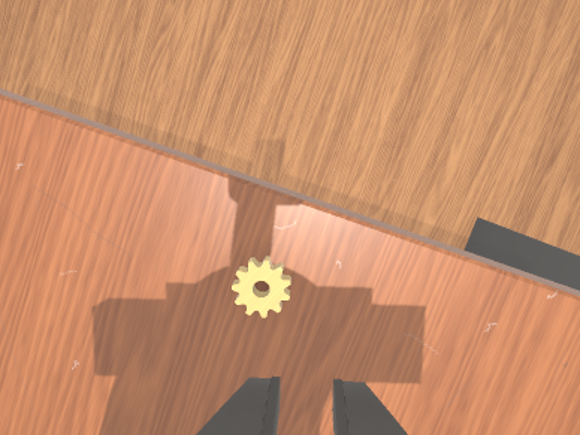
1. Between the gear located at column 257, row 296 and the point at column 295, row 21, what's the distance? Tell me briefly.
Roughly 39 inches.
2. Between the point at column 332, row 190 and the point at column 486, row 186, what's the distance? Tell me briefly.
Roughly 17 inches.
3. Between the point at column 214, row 331 and the point at column 455, row 190, what's the distance? Tell me briefly.
Roughly 40 inches.
4. Between the point at column 492, row 9 and the point at column 115, row 14, what's the distance? Tell me briefly.
Roughly 40 inches.
5. From where this photo was taken, how far away is the gear located at column 257, row 296? Tell me briefly.
Around 8 inches.
6. How far away does the point at column 332, row 190 sit from the point where this was shot? Answer in a sentence.
The point at column 332, row 190 sits about 42 inches away.
